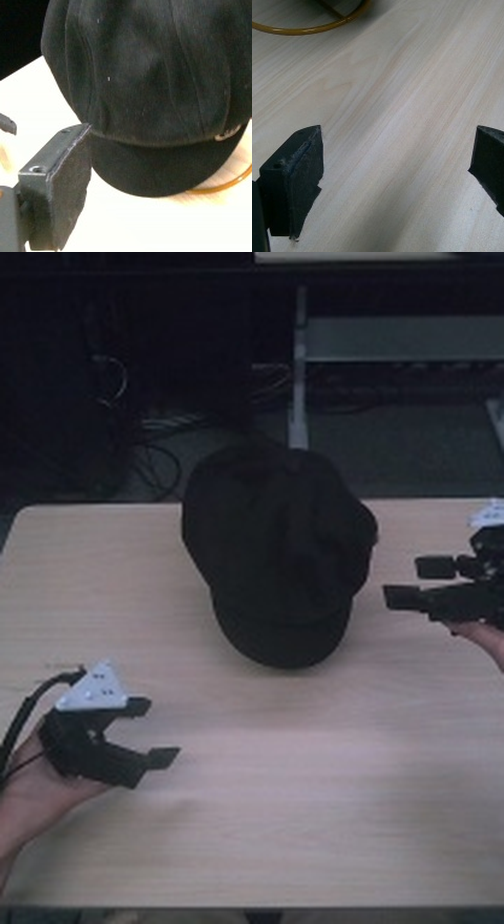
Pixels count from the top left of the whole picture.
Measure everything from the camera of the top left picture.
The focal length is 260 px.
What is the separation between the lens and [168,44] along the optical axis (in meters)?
0.145

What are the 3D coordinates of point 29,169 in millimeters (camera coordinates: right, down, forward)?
(-25, 11, 70)

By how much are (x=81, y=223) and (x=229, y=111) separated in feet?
0.736

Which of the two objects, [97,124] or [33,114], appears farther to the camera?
[33,114]

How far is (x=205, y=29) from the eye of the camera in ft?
0.447

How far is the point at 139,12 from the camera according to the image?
147 mm

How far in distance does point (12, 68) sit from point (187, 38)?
122.3 cm

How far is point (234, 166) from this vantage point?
29.1 centimetres

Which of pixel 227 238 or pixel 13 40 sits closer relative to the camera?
pixel 227 238

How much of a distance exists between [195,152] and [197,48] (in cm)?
9.2

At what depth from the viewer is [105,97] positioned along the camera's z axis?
0.172 m

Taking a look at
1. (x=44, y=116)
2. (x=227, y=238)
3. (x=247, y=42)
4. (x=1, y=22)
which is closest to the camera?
(x=247, y=42)

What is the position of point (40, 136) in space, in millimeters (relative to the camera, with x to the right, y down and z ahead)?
(-134, 17, 429)

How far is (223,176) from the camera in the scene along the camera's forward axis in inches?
11.35

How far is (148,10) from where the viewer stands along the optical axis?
0.474 feet

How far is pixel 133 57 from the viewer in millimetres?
157

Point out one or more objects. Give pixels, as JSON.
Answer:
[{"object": "thin yellow ring", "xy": [231, 177]}]

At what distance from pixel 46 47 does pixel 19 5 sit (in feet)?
3.471
